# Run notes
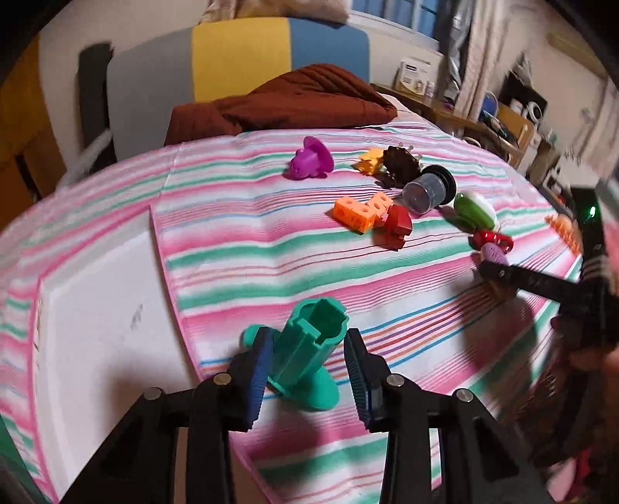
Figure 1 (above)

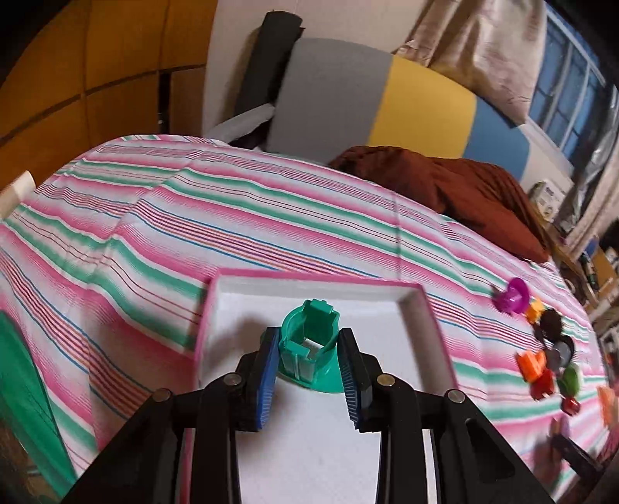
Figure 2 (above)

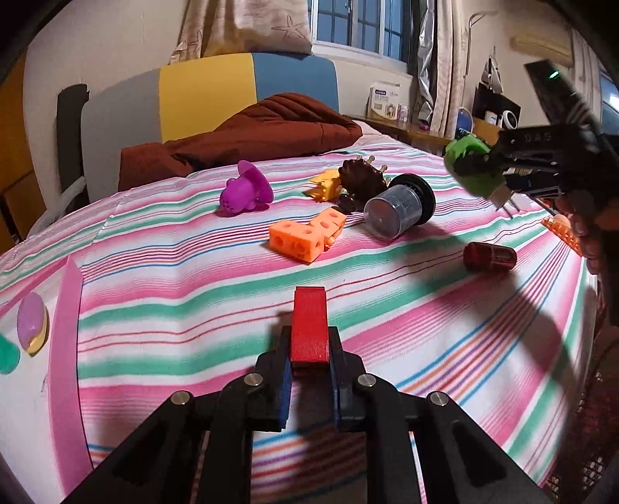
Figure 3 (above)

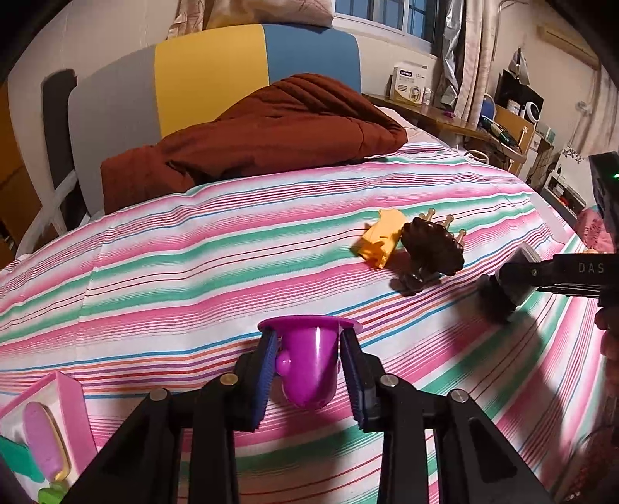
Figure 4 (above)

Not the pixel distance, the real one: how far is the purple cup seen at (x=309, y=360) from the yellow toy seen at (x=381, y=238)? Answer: ~133 mm
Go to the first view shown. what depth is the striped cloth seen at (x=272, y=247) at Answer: ~219 mm
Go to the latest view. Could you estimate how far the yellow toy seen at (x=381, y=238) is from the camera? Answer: ~196 mm
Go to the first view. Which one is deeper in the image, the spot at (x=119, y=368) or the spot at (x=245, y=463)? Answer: the spot at (x=119, y=368)
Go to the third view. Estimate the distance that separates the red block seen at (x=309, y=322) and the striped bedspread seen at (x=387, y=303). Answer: ~74 mm
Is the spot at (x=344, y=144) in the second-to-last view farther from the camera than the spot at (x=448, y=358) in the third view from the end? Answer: yes
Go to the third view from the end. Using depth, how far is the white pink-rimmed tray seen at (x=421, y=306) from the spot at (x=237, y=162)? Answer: ~348 mm
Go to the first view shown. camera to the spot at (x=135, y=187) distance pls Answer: ~273 mm
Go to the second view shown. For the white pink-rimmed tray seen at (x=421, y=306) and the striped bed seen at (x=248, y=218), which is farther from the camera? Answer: the striped bed
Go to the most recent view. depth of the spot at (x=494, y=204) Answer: ~317 mm
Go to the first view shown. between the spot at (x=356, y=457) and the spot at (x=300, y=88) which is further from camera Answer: the spot at (x=300, y=88)
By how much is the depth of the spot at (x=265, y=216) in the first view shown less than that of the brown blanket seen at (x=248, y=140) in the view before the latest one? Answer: 123 mm
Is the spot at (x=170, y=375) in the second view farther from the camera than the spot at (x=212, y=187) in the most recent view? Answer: no
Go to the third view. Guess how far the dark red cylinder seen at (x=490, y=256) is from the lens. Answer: ~174 mm
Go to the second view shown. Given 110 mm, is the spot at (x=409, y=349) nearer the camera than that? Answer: no
